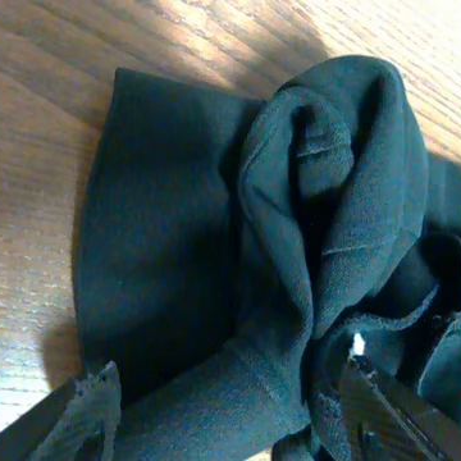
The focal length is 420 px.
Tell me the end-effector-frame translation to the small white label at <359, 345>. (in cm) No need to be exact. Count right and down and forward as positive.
5, 4, 5
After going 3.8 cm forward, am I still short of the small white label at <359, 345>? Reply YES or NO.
YES
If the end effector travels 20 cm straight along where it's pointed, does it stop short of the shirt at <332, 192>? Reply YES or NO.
NO
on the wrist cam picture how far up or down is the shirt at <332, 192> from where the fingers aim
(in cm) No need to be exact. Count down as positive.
-2
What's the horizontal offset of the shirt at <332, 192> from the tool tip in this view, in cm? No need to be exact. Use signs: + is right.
4
